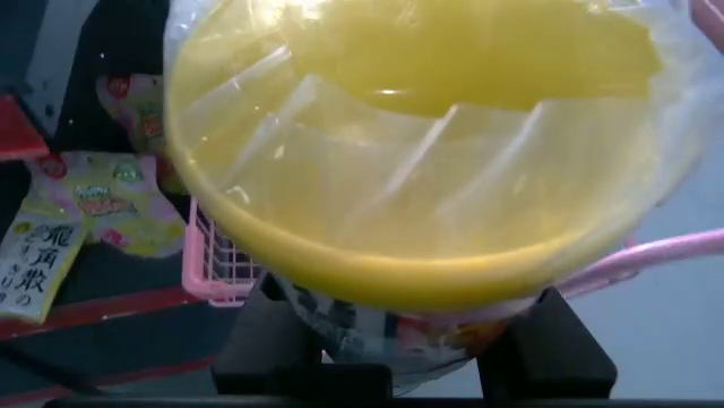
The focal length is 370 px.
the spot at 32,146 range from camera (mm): 243
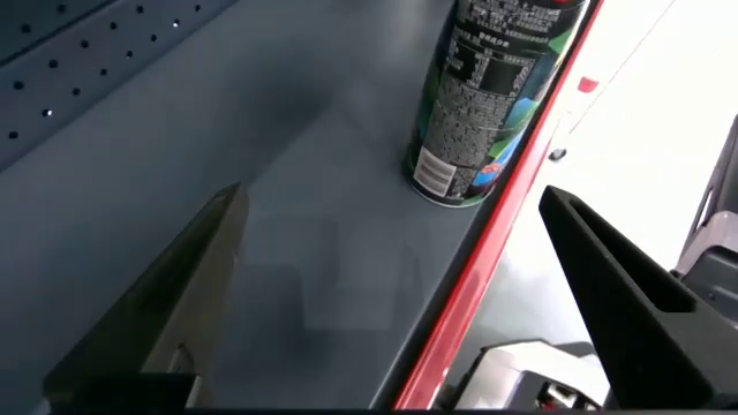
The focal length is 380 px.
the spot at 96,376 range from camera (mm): 65
